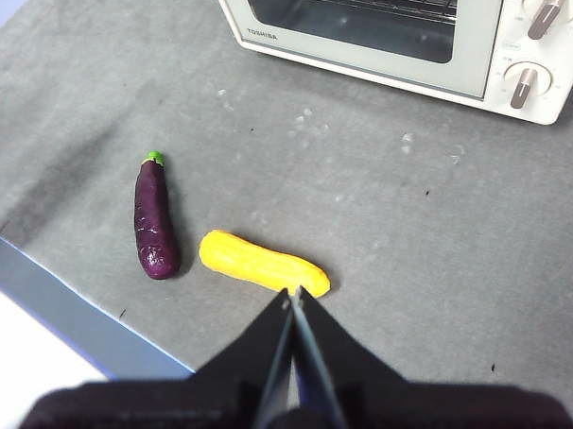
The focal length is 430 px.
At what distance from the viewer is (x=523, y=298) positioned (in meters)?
0.354

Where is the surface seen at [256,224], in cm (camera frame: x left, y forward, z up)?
(3.2, 45.1, -1.1)

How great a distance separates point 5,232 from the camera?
1.752 feet

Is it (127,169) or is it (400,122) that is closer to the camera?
(400,122)

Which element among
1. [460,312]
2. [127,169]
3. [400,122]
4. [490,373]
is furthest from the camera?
[127,169]

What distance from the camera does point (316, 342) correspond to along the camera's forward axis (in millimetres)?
94

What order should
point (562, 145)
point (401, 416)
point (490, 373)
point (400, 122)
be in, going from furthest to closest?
point (400, 122)
point (562, 145)
point (490, 373)
point (401, 416)

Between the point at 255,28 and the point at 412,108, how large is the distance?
0.201 metres

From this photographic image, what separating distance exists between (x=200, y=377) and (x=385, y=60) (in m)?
0.409

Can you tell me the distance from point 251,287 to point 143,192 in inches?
6.25

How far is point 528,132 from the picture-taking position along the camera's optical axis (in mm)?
419

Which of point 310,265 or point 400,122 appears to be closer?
point 310,265

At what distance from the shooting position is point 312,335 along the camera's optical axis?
9.7 cm

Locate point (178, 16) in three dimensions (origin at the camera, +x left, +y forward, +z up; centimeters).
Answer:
(16.0, 63.9, 29.4)

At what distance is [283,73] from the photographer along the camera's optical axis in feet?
1.757

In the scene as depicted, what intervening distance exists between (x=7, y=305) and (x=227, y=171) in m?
0.302

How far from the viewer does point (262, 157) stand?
1.598ft

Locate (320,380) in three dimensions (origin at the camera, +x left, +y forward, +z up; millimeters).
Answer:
(-7, 85, -33)

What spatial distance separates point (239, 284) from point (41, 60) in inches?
20.52

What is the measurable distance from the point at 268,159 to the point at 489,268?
253 mm

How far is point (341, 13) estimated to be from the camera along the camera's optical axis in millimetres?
444

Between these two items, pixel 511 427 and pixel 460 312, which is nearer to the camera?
pixel 511 427

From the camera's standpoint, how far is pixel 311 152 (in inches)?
18.62
